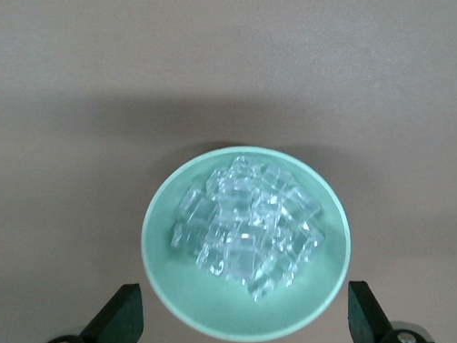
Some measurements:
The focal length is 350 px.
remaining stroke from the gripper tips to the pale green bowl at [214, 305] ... 8.6cm
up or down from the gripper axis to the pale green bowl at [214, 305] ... down
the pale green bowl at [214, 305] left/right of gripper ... left
